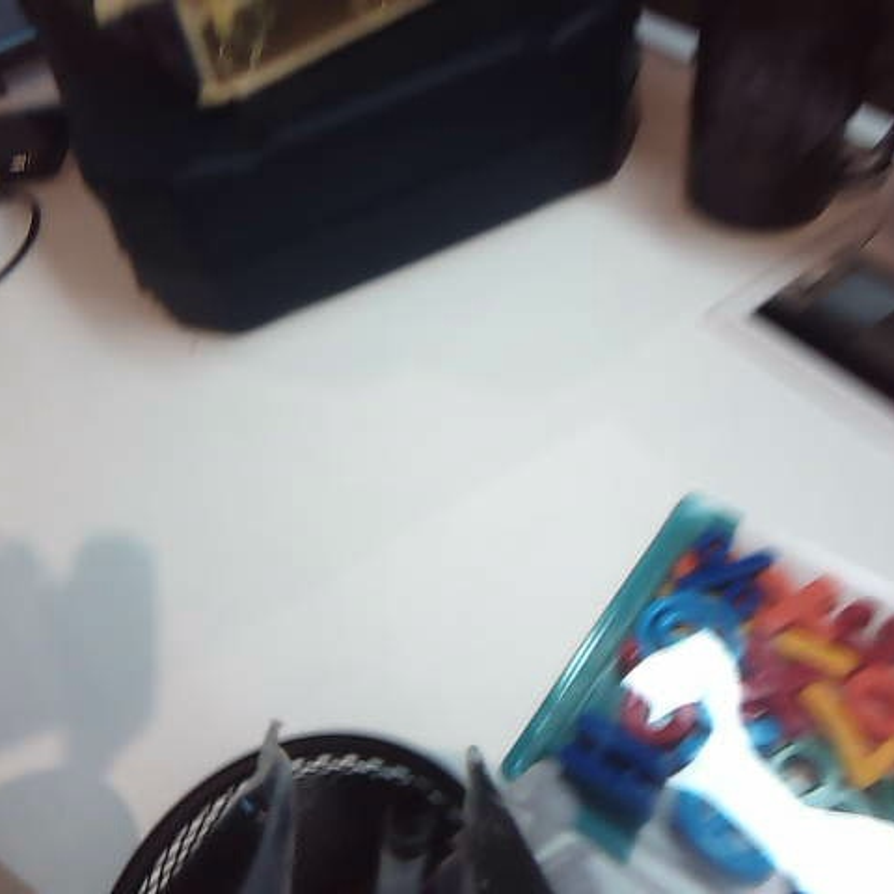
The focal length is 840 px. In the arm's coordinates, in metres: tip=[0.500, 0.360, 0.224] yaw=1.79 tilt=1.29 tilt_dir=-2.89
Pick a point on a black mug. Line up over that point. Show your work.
Black mug: at (783, 64)
Going straight down, the gripper lands: below the picture
Offset right in the picture ≈ 0.136 m
Offset up in the picture ≈ 0.331 m
Picture right, in the arm's axes = (cos(yaw), sin(yaw)) = (cos(1.79), sin(1.79)) = (-0.217, 0.976)
Picture up, in the arm's axes = (-sin(yaw), cos(yaw)) = (-0.976, -0.217)
Move = offset right * picture right + offset up * picture up = 0.136 * (-0.217, 0.976) + 0.331 * (-0.976, -0.217) = (-0.353, 0.061) m
New position = tip + move = (0.500, 0.360) + (-0.353, 0.061) = (0.147, 0.421) m
Distance to move = sqrt((-0.353)^2 + 0.061^2) = 0.358 m
Lined up to begin with (within 0.02 m)? 0.358 >= 0.02, so no
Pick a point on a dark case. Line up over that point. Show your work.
Dark case: at (475, 110)
Going straight down, the gripper lands: below the picture
Offset right in the picture ≈ 0.003 m
Offset up in the picture ≈ 0.344 m
Picture right, in the arm's axes = (cos(yaw), sin(yaw)) = (cos(1.79), sin(1.79)) = (-0.217, 0.976)
Picture up, in the arm's axes = (-sin(yaw), cos(yaw)) = (-0.976, -0.217)
Move = offset right * picture right + offset up * picture up = 0.003 * (-0.217, 0.976) + 0.344 * (-0.976, -0.217) = (-0.336, -0.072) m
New position = tip + move = (0.500, 0.360) + (-0.336, -0.072) = (0.164, 0.288) m
Distance to move = sqrt((-0.336)^2 + (-0.072)^2) = 0.344 m
Lined up to begin with (within 0.02 m)? 0.344 >= 0.02, so no
